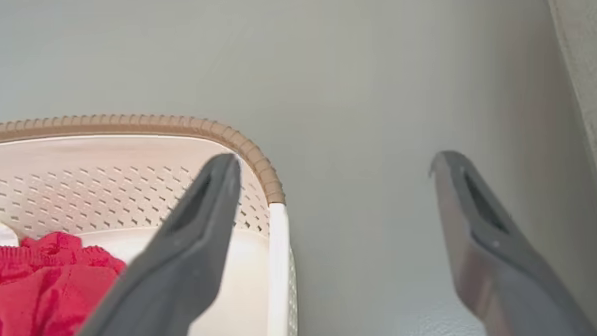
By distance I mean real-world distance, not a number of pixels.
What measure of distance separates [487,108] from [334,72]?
13.8cm

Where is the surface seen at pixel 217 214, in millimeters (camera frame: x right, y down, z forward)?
(-14, 8, 89)

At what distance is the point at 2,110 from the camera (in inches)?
19.72

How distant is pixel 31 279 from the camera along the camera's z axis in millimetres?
315

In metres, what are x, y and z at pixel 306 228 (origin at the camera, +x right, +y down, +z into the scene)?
(0.007, 0.047, 0.390)

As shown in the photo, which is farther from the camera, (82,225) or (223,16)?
(223,16)

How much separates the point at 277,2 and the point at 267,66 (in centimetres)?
8.1

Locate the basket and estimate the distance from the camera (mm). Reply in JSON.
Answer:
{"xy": [78, 127], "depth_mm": 302}

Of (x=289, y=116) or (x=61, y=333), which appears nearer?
(x=61, y=333)

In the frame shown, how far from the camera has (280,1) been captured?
49.7cm

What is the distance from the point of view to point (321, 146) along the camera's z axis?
0.42 m

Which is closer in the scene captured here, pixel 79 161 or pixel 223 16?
pixel 79 161

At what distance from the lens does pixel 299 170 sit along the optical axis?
1.355ft

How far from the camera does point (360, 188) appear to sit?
396mm

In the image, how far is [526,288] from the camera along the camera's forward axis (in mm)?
73

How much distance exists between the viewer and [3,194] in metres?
0.36

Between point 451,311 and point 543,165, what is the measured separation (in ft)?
0.44

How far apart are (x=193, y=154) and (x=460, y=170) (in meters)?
0.23
